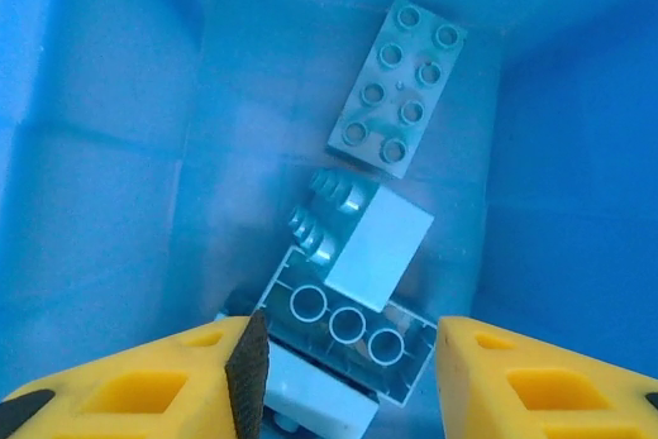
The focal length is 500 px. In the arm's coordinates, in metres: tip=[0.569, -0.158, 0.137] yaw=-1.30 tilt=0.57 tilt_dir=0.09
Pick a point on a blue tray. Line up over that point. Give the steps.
Blue tray: pixel (192, 1)
Spot straight below the gripper: (325, 288)
Offset right in the picture ≈ -0.047 m
Offset up in the picture ≈ 0.102 m
Picture right, in the arm's axes = (cos(yaw), sin(yaw)) = (cos(-1.30), sin(-1.30)) = (0.267, -0.964)
Picture up, in the arm's axes = (-sin(yaw), cos(yaw)) = (0.964, 0.267)
Move = offset right × picture right + offset up × picture up = -0.047 × (0.267, -0.964) + 0.102 × (0.964, 0.267) = (0.086, 0.073) m
New position = tip + move = (0.569, -0.158) + (0.086, 0.073) = (0.655, -0.085) m
Length of the move = √(0.086² + 0.073²) = 0.113 m
Lined up before moving (within 0.02 m)? 0.113 ≥ 0.02, so no
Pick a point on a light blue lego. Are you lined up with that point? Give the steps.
Light blue lego: pixel (406, 68)
Spot straight below the gripper: (325, 288)
Offset right in the picture ≈ 0.034 m
Offset up in the picture ≈ 0.080 m
Picture right, in the arm's axes = (cos(yaw), sin(yaw)) = (cos(-1.30), sin(-1.30)) = (0.267, -0.964)
Picture up, in the arm's axes = (-sin(yaw), cos(yaw)) = (0.964, 0.267)
Move = offset right × picture right + offset up × picture up = 0.034 × (0.267, -0.964) + 0.080 × (0.964, 0.267) = (0.086, -0.011) m
New position = tip + move = (0.569, -0.158) + (0.086, -0.011) = (0.655, -0.169) m
Length of the move = √(0.086² + (-0.011)²) = 0.087 m
Lined up (within 0.02 m)? 0.087 ≥ 0.02, so no
